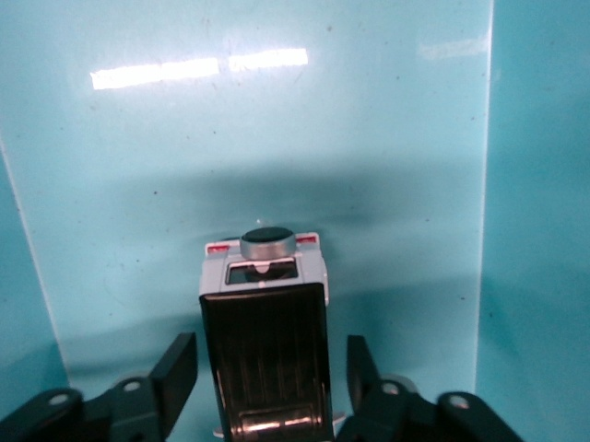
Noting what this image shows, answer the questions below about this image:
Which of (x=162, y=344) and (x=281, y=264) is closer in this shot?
(x=281, y=264)

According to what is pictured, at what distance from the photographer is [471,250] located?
0.186 meters

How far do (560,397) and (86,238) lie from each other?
218 millimetres

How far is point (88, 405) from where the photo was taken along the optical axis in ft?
0.361

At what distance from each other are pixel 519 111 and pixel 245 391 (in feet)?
0.521

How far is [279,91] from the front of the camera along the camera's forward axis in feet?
0.520

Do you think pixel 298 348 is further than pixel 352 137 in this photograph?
No

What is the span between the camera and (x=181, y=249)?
0.171 meters

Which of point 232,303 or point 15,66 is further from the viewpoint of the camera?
point 15,66

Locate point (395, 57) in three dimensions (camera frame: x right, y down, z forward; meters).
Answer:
(0.044, -0.074, 0.160)

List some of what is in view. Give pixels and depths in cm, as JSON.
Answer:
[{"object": "white jeep toy", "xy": [266, 345], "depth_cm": 12.9}]

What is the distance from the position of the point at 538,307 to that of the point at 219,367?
135mm

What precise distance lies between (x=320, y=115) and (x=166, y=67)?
0.070 metres

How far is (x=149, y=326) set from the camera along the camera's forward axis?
179 mm

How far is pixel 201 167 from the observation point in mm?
163

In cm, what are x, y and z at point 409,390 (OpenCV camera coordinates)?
(3.5, 5.3, 11.1)

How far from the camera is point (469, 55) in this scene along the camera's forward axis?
0.162 metres

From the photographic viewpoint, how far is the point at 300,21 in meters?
0.153
